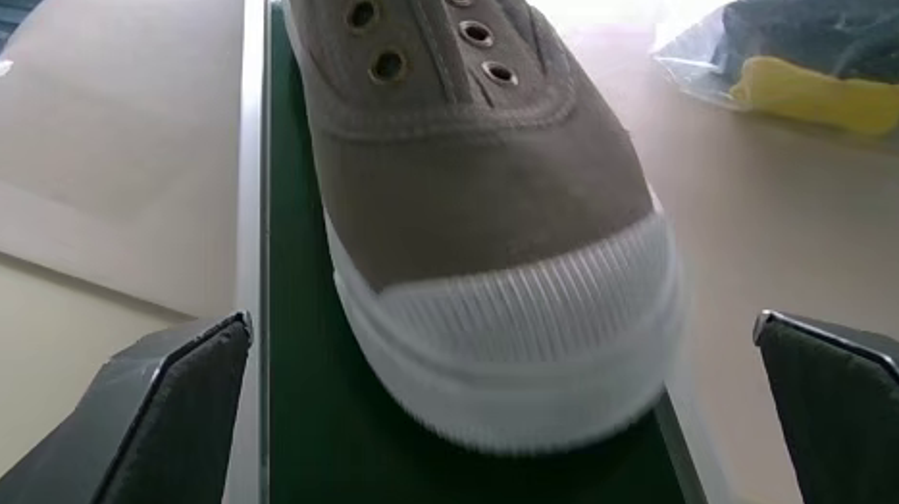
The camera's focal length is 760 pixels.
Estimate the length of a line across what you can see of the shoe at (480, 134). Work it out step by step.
True size: about 5.7 cm
Opposite edges: (315, 165), (611, 110)
Apparent size = sqrt((611 - 315)^2 + (165 - 110)^2) = 301 px
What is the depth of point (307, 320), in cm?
14.7
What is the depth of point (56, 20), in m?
0.33
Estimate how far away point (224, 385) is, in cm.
9.2
